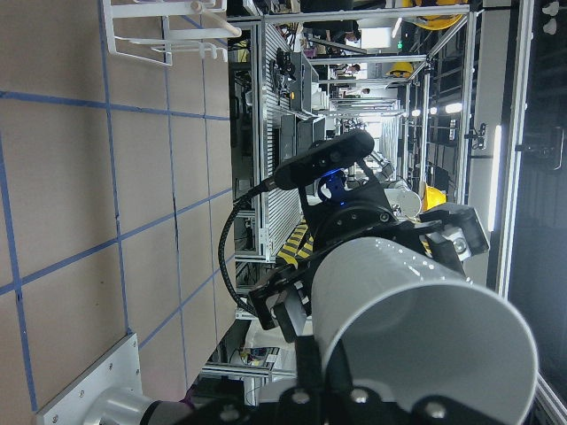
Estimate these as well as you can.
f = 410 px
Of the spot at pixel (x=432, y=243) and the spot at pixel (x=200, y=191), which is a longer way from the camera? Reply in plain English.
Looking at the spot at pixel (x=432, y=243) and the spot at pixel (x=200, y=191), the one further back is the spot at pixel (x=200, y=191).
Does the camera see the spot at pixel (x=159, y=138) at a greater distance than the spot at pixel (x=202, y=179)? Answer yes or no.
No
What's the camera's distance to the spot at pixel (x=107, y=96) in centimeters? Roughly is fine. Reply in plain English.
The spot at pixel (x=107, y=96) sits 72 centimeters from the camera.
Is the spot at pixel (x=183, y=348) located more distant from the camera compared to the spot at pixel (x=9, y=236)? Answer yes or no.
Yes
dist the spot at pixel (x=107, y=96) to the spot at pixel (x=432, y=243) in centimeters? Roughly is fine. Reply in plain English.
Straight-line distance, the spot at pixel (x=107, y=96) to the spot at pixel (x=432, y=243): 67 centimeters.
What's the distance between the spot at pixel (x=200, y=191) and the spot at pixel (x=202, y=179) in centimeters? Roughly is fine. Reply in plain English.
The vector from the spot at pixel (x=200, y=191) to the spot at pixel (x=202, y=179) has a length of 4 centimeters.
